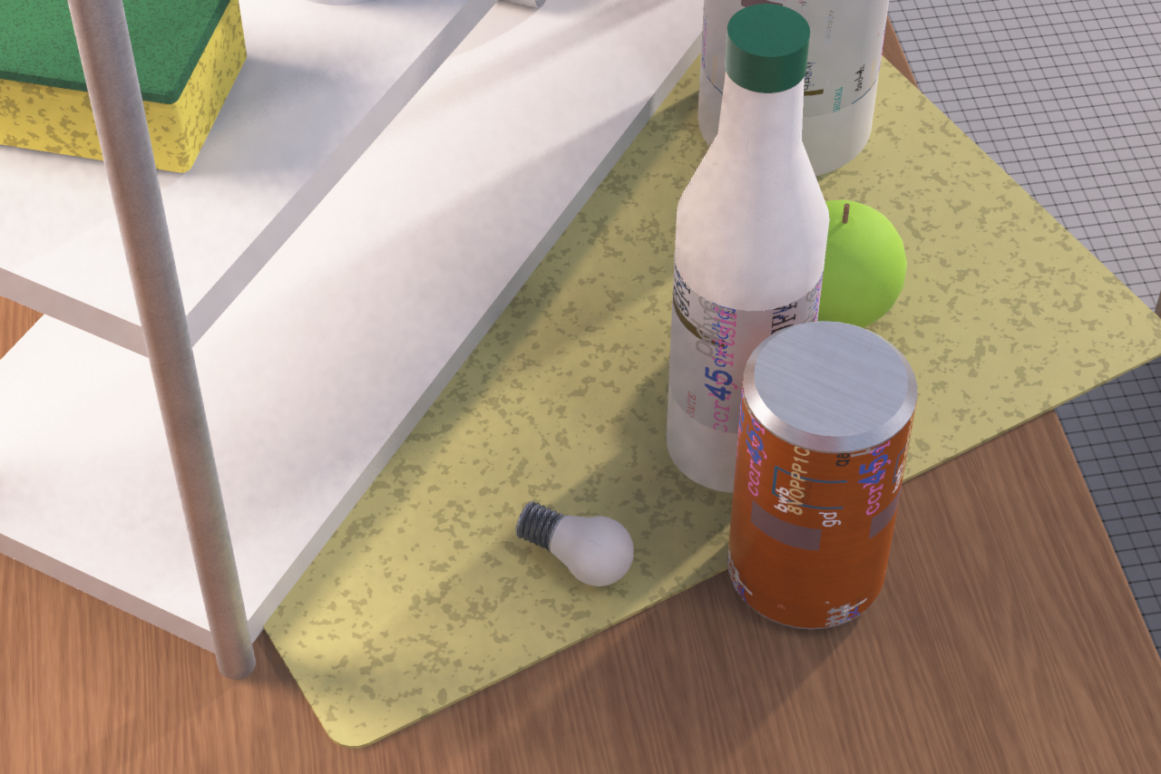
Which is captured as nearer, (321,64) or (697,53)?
(321,64)

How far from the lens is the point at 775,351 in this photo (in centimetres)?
81.8

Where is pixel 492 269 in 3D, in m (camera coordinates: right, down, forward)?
(-0.041, -0.055, 0.998)

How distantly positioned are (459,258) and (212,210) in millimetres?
249

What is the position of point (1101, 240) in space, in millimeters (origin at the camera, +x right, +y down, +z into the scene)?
(558, -157, 2295)

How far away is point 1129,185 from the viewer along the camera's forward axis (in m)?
2.352

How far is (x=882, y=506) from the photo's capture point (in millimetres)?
829

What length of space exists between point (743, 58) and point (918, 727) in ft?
0.910

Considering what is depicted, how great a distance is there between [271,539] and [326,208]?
19.8 cm

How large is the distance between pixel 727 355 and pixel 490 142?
0.243 m

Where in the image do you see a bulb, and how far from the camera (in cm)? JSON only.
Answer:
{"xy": [580, 543], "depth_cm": 87.8}

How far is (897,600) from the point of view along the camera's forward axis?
893 mm

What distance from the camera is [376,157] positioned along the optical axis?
1.049m

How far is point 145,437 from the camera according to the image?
93.1cm

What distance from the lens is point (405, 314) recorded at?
3.212 ft

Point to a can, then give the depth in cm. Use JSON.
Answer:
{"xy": [818, 472], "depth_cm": 80.0}

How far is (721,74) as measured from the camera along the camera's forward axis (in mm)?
1032

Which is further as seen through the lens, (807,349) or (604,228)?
(604,228)

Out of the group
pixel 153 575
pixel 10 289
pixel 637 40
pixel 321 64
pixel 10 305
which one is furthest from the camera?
pixel 637 40
